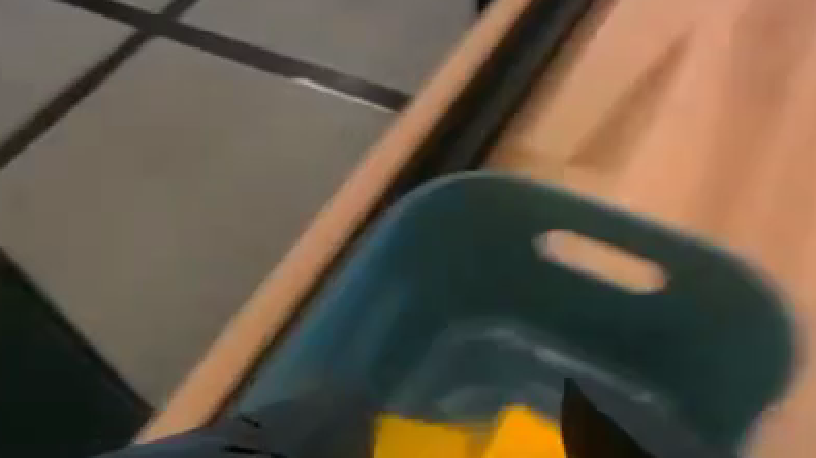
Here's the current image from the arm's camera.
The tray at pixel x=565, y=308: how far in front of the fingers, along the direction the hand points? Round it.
Something like 9 centimetres.
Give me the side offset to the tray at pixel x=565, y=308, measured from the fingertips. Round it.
Around 4 centimetres to the right.
